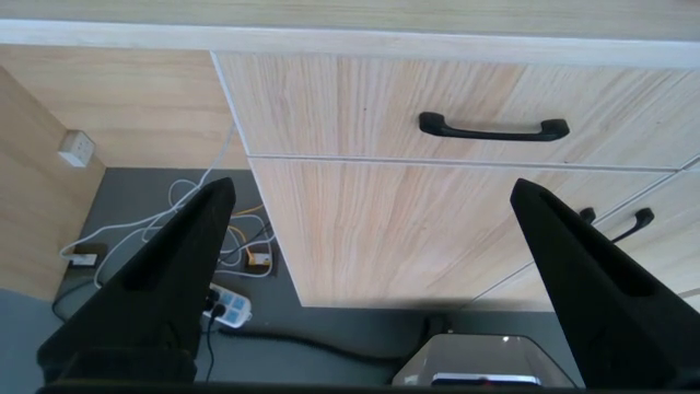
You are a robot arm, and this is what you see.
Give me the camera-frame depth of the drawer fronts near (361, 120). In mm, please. 314 mm
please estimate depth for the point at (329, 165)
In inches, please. 14.8 in
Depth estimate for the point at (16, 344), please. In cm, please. 95.6 cm
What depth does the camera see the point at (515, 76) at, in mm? 269 mm
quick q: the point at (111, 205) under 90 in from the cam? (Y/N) Y
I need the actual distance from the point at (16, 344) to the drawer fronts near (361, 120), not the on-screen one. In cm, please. 118.8 cm
